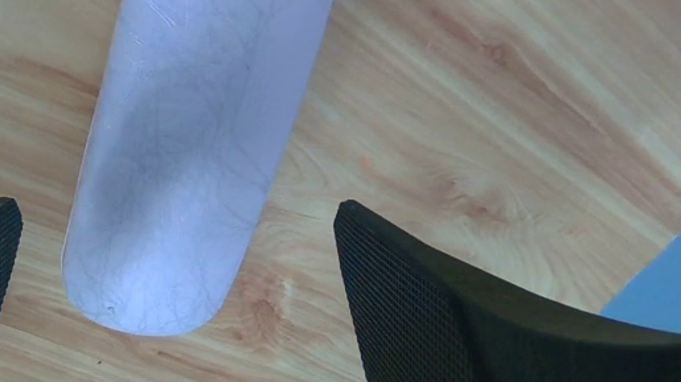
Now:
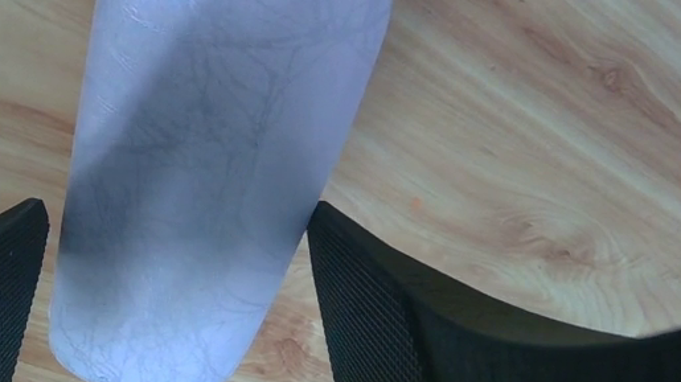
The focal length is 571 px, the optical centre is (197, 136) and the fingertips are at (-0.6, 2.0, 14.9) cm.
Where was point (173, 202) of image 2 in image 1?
[183, 118]
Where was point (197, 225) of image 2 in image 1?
[201, 140]
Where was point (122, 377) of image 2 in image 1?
[128, 304]
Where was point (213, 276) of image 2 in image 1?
[212, 189]
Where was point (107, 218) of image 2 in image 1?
[129, 136]
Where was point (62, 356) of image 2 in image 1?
[75, 289]
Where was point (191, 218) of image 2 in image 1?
[196, 134]
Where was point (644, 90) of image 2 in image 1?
[522, 64]
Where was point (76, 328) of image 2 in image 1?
[92, 252]
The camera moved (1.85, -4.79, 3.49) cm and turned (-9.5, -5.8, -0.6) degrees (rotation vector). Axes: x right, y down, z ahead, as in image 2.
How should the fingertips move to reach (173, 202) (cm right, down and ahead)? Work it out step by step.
In image 1: (183, 118)
Lens distortion: small
With the camera's turn undone = (183, 118) rotated by (9.5, 5.8, 0.6) degrees = (242, 22)
Parallax in y = 22 - 202 = -180 px
Pixels from centre = 22 - 136 = -114 px
Depth = (focal length · move down - pixels from centre · move ahead) / parallax = (571 · (-4.79) - (-114) · 3.49) / (-180) = (-2735.09 - (-397.86)) / (-180) = -2337.23 / (-180) = 13.0 cm
Right of the camera = (x - centre x) · depth / focal length = (173 - 197) · 13.0 / 571 = -0.5 cm
Down from the camera = (y - centre y) · depth / focal length = (202 - 136) · 13.0 / 571 = 1.5 cm
Offset = (right, down, depth) - fingertips = (-0.5, 1.5, 13.0) - (-0.6, 2.0, 14.9) = (0.1, -0.5, -1.9) cm
If I closed now, would that point be between the fingertips? maybe
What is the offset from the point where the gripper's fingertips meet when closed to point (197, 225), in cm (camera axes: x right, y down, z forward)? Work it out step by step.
In image 1: (201, 140)
Lens distortion: small
With the camera's turn undone = (201, 140) rotated by (9.5, 5.8, 0.6) degrees = (260, 45)
Parallax in y = 45 - 225 = -180 px
Pixels from centre = 45 - 136 = -91 px
Depth = (focal length · move down - pixels from centre · move ahead) / parallax = (571 · (-4.79) - (-91) · 3.49) / (-180) = (-2735.09 - (-317.59)) / (-180) = -2417.5 / (-180) = 13.4 cm
Right of the camera = (x - centre x) · depth / focal length = (197 - 197) · 13.4 / 571 = 0.0 cm
Down from the camera = (y - centre y) · depth / focal length = (225 - 136) · 13.4 / 571 = 2.1 cm
Offset = (right, down, depth) - fingertips = (0.0, 2.1, 13.4) - (-0.6, 2.0, 14.9) = (0.6, 0.1, -1.5) cm
If I closed now, would that point be between the fingertips? maybe
